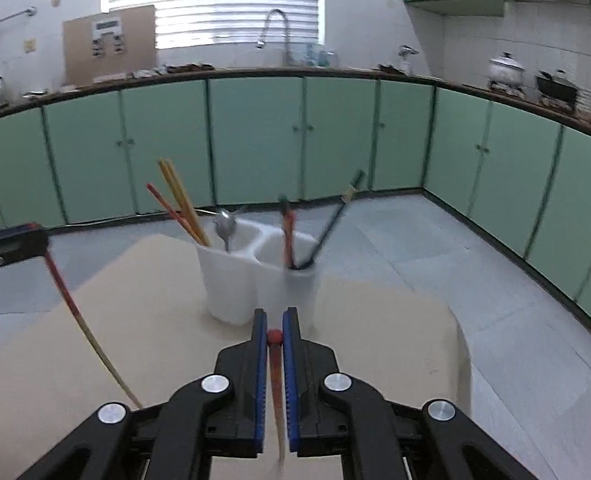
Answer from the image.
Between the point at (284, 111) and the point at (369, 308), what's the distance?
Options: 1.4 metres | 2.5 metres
1.4 metres

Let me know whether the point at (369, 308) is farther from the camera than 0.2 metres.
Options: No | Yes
Yes

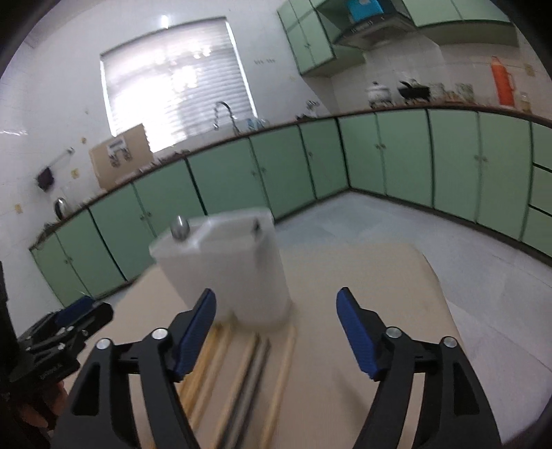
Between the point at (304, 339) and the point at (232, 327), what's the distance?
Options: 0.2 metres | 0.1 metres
0.1 metres

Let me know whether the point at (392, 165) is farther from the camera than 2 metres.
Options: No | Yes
No

